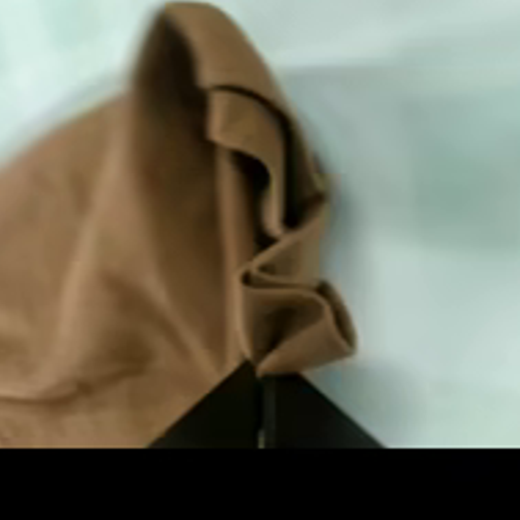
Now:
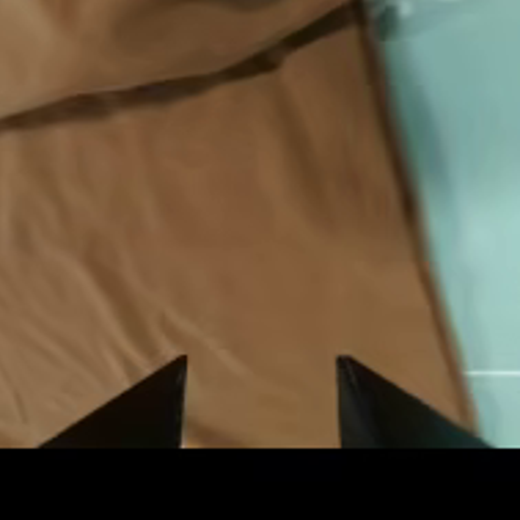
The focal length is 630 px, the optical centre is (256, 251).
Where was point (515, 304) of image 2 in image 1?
out of view
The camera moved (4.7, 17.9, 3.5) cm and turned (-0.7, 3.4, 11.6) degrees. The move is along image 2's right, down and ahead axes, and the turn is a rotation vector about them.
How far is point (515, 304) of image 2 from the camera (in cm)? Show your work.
Same point in image 1: out of view, so can't triangulate
Estimated depth ≈ 20.7 cm
